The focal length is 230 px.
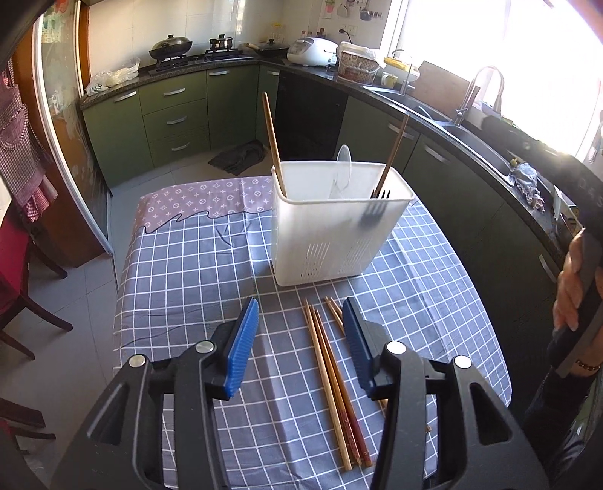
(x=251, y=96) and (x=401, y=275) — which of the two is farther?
(x=251, y=96)

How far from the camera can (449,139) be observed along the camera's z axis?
0.637m

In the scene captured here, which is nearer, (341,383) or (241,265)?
(341,383)

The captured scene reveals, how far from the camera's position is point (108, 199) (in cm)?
125.0

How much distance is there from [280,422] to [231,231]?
11.16 inches

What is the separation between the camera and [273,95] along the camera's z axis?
1.339 metres

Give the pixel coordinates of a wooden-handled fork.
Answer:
(391, 159)

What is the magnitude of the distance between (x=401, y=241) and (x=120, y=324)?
482 mm

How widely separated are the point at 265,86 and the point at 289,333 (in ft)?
5.482

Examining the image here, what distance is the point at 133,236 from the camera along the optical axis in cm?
34.0

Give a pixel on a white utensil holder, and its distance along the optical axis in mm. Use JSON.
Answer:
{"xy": [331, 233], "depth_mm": 231}

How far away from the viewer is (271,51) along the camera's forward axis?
1297 mm

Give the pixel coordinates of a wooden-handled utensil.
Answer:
[273,147]

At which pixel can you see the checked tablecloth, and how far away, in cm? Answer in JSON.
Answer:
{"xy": [188, 263], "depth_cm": 31.3}

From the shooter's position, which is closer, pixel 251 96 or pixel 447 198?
pixel 447 198

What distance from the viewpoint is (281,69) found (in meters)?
1.130

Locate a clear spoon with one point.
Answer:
[345, 166]

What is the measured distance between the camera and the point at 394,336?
28.5 centimetres

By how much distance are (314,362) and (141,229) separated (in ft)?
1.147

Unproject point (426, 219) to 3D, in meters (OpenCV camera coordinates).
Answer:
(0.277, -0.060, 0.451)

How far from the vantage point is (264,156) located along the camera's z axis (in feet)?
5.775

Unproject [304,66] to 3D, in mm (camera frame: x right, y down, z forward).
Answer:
(32, -1108, 1113)
